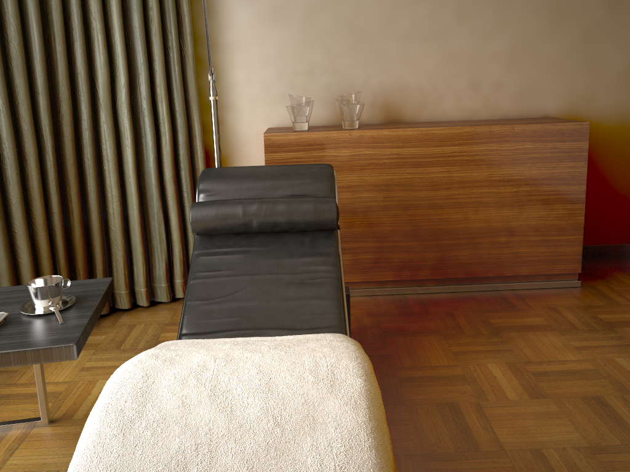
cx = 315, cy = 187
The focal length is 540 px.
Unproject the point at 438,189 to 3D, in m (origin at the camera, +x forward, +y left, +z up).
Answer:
(2.83, -0.64, -0.01)

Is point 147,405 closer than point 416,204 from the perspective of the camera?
Yes

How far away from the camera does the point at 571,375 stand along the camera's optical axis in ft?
6.85

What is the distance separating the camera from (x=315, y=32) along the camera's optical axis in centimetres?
310

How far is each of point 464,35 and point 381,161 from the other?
96 cm

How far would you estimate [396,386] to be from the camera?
2059mm

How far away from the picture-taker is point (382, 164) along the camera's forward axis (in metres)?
2.80

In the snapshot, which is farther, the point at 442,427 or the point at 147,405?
the point at 442,427

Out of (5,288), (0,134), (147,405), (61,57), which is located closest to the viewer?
(147,405)

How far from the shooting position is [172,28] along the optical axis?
279cm

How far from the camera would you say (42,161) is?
8.03 ft

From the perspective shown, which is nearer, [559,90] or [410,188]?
[410,188]

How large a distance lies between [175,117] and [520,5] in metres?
2.04

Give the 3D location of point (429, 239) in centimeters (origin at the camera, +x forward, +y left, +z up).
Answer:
(288, -61, -28)

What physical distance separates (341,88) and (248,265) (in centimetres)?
148

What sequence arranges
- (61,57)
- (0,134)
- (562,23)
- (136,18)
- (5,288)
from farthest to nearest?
1. (562,23)
2. (136,18)
3. (61,57)
4. (0,134)
5. (5,288)

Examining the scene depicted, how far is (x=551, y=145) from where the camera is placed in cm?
280

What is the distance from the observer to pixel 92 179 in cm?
263

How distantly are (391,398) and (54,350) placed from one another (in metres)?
1.18

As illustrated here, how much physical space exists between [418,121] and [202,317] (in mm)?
1871

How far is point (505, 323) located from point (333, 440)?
1.75m

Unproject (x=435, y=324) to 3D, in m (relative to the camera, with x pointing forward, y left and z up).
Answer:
(2.57, -0.57, -0.65)

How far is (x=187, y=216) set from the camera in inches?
116
